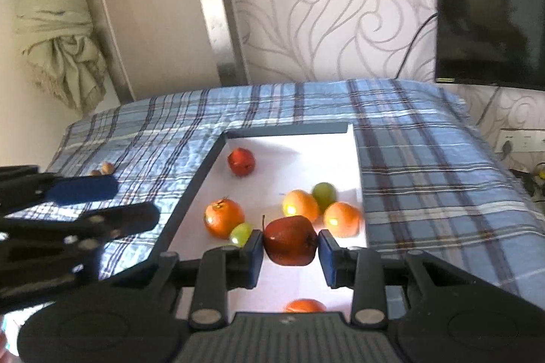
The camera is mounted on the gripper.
Any idea how wide the red fruit at pixel x=241, y=160 is? Roughly is fine. Don't use digits.

Thirty-one millimetres.

For my depth test, please say which of the green fruit at pixel x=325, y=194 and the dark TV is the farther object.

The dark TV.

Say the depth of the red fruit at pixel x=241, y=160. Roughly is fine. Don't use digits.

Three hundred thirty millimetres.

